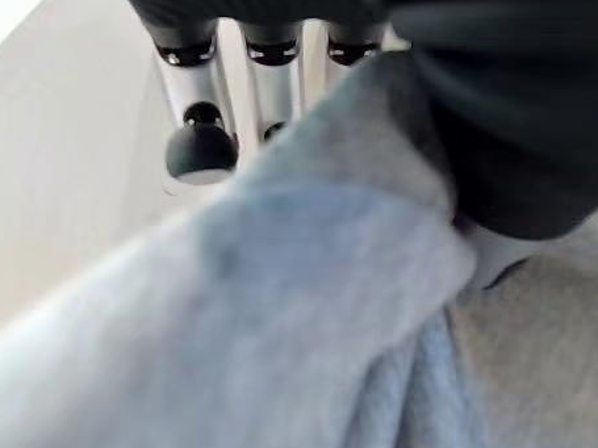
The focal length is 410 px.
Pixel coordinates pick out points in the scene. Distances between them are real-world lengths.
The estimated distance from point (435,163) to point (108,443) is 2.2 inches.
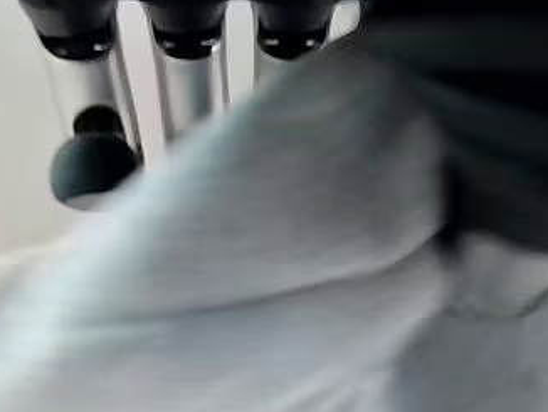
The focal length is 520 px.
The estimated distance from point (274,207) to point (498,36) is 1.2 inches.
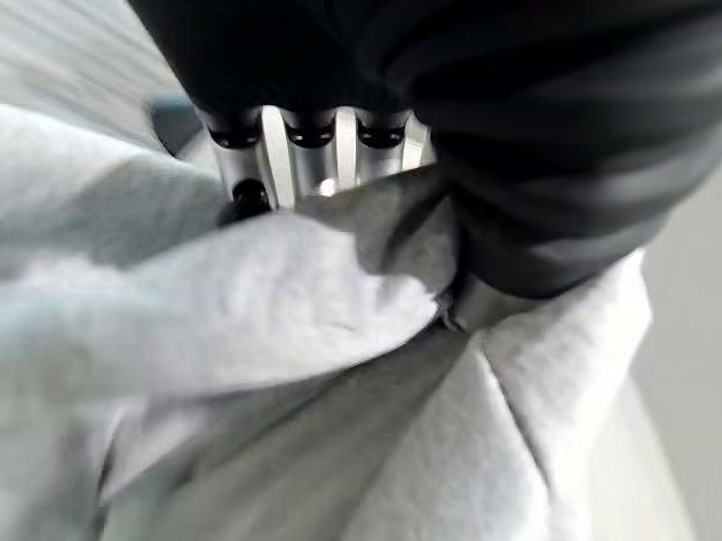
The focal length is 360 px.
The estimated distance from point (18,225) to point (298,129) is 3.4 inches.
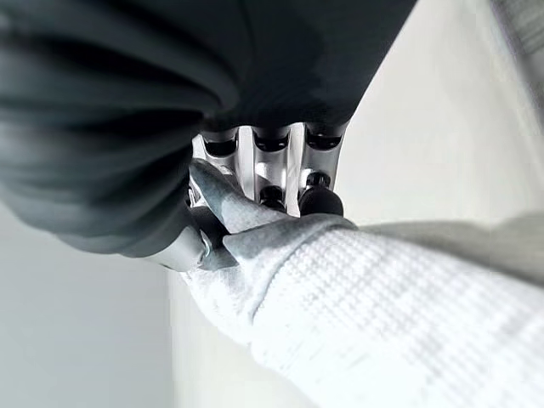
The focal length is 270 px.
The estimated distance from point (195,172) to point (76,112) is 3.1 inches.
